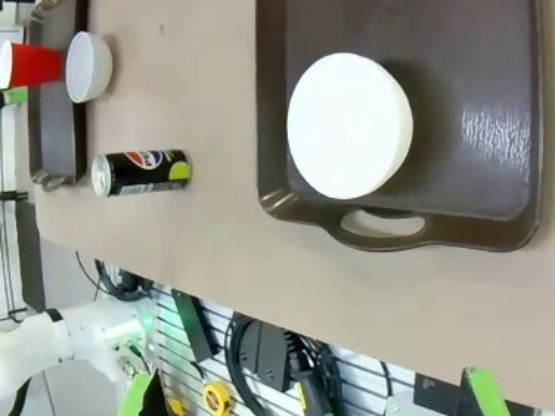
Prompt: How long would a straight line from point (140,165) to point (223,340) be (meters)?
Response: 0.402 meters

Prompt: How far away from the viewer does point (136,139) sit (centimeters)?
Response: 77.0 centimeters

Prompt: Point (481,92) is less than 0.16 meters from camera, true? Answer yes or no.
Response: no

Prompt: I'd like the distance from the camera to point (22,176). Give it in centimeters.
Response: 439.8 centimeters

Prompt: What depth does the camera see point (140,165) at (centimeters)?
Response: 61.9 centimeters

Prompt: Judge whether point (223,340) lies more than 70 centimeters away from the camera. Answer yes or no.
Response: yes

